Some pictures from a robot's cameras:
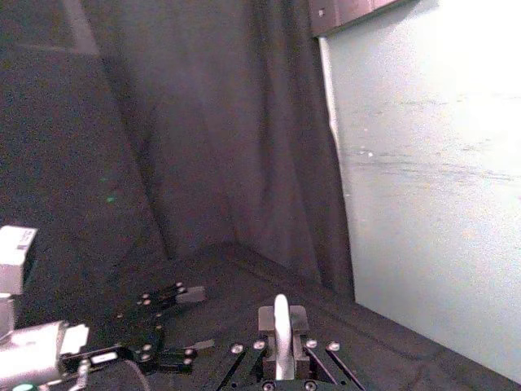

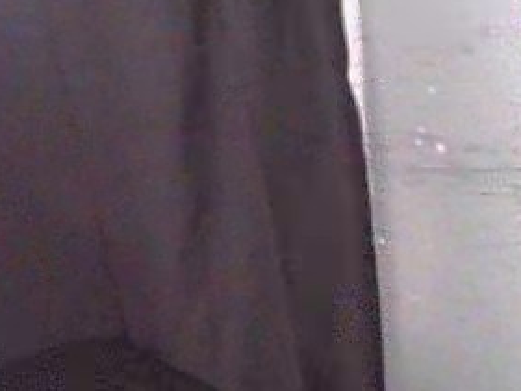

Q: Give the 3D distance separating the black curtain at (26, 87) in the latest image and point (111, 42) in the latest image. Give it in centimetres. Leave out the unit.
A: 10.5
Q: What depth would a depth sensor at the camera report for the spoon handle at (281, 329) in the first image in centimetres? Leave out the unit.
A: 14.5
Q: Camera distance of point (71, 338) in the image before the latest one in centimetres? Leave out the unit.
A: 33.0
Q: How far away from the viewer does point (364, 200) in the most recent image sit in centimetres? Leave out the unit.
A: 85.5
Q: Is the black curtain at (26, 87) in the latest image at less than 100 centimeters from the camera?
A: Yes
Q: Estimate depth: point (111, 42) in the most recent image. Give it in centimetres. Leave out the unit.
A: 78.7
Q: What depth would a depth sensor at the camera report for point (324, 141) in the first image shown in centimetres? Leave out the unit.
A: 82.4
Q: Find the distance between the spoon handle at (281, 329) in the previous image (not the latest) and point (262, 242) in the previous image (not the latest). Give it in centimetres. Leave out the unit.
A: 75.9
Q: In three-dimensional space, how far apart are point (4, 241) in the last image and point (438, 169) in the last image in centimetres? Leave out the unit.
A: 47.5
